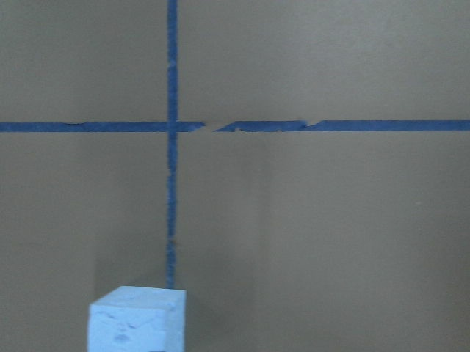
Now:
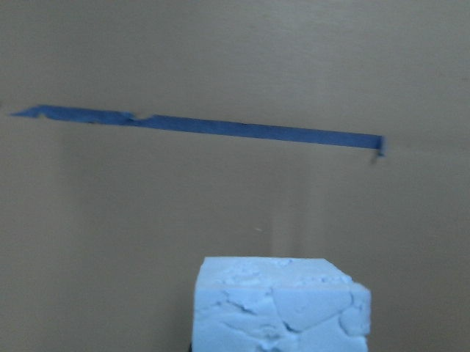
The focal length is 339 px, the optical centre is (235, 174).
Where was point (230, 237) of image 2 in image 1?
[393, 211]
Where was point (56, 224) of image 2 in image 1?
[256, 211]
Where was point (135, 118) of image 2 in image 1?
[308, 124]
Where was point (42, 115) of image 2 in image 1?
[237, 129]
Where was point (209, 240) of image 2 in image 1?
[376, 214]
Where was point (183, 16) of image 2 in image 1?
[337, 42]
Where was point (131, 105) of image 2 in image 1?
[303, 114]
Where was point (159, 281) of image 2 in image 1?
[339, 249]
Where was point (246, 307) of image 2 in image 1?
moved
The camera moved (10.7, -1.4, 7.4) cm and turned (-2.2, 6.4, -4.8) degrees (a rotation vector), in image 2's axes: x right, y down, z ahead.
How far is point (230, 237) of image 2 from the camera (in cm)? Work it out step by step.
Match in image 1: (393, 211)
Lens distortion: small
With the camera's turn undone = (393, 211) rotated by (2.2, -6.4, 4.8) degrees = (346, 207)
Disparity in x = 346 - 230 = 116 px
Pixels from centre = 346 - 235 = 111 px
Depth = (focal length * move right - pixels from centre * move ahead) / disparity = (339 * 10.7 - 111 * 7.4) / 116 = (3627.3 - 821.4) / 116 = 2805.9 / 116 = 24.2 cm
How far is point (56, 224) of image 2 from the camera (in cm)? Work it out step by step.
Match in image 1: (256, 211)
Lens distortion: small
With the camera's turn undone = (256, 211) rotated by (2.2, -6.4, 4.8) degrees = (216, 198)
Disparity in x = 216 - 56 = 160 px
Pixels from centre = 216 - 235 = -19 px
Depth = (focal length * move right - pixels from centre * move ahead) / disparity = (339 * 10.7 - (-19) * 7.4) / 160 = (3627.3 - (-140.6)) / 160 = 3767.9 / 160 = 23.5 cm
